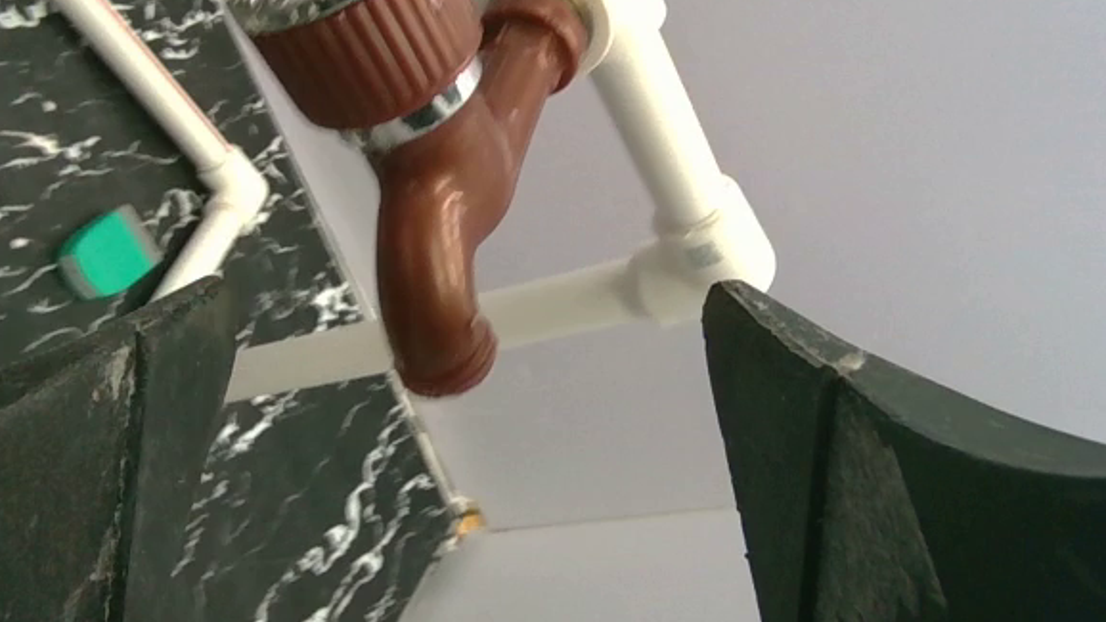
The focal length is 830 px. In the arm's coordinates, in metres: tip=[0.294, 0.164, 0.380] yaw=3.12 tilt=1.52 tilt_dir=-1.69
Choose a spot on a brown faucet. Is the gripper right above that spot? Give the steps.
Brown faucet: at (435, 136)
Where the gripper would land: (442, 298)
Offset right in the image ≈ -0.016 m
Offset up in the image ≈ 0.025 m
Image right, in the arm's axes = (cos(yaw), sin(yaw)) = (cos(3.12), sin(3.12)) = (-1.000, 0.022)
Image up, in the arm's axes = (-sin(yaw), cos(yaw)) = (-0.022, -1.000)
Move = offset right × image right + offset up × image up = -0.016 × (-1.000, 0.022) + 0.025 × (-0.022, -1.000) = (0.015, -0.025) m
New position = tip + move = (0.294, 0.164) + (0.015, -0.025) = (0.309, 0.139) m
Length of the move = √(0.015² + (-0.025)²) = 0.029 m
Lined up (within 0.02 m)? 0.029 ≥ 0.02, so no
